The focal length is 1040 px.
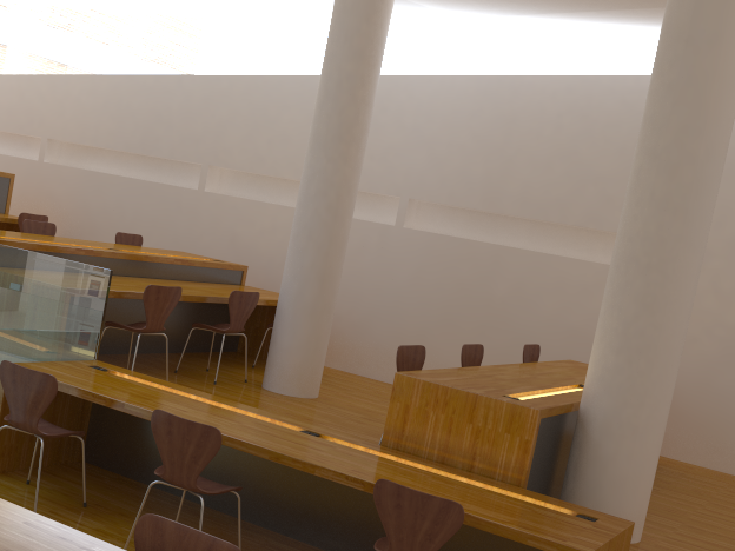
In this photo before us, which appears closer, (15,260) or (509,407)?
(509,407)

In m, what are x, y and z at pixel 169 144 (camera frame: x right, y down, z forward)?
(-2.01, -1.33, 10.51)

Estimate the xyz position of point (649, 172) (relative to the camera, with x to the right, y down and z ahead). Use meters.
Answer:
(1.36, -0.50, 5.20)

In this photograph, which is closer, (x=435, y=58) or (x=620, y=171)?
(x=620, y=171)

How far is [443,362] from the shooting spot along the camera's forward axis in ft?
29.8

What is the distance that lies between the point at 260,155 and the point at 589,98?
314cm

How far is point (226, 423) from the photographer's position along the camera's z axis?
5.04 meters

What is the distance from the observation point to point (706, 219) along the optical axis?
5.20 m

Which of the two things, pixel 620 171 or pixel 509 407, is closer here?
pixel 509 407

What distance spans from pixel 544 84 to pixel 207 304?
3.36 meters

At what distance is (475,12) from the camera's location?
29.0 feet

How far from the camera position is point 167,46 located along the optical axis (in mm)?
10725

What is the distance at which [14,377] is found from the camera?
4.99 meters

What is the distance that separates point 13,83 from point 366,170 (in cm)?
459

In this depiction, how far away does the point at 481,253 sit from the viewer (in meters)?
8.98

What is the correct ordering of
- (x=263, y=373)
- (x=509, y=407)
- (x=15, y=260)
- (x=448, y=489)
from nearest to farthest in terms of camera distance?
(x=448, y=489) < (x=509, y=407) < (x=15, y=260) < (x=263, y=373)

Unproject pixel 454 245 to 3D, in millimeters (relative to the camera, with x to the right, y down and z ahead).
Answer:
(741, -256, 9091)

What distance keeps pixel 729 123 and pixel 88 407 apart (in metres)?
3.80

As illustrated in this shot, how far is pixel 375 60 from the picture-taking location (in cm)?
756

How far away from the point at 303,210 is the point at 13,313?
2.23 metres

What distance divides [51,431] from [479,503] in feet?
7.14

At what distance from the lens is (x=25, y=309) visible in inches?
249

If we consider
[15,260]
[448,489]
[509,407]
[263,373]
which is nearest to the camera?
[448,489]
